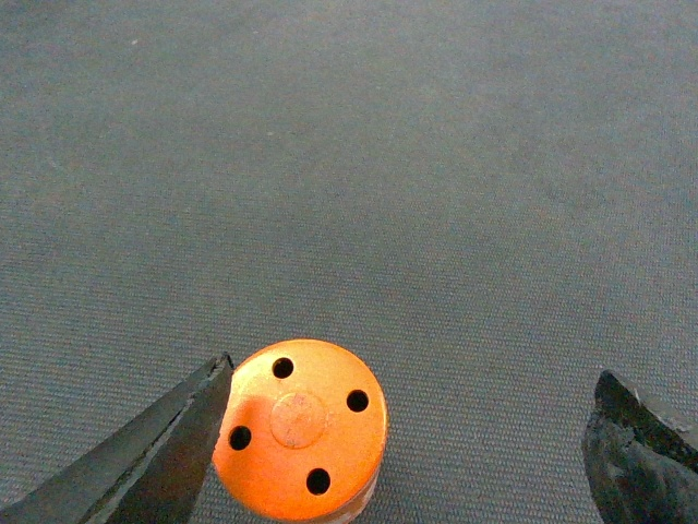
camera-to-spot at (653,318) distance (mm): 218
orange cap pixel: (301,429)
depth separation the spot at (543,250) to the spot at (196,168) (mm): 39
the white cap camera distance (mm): white cap not found
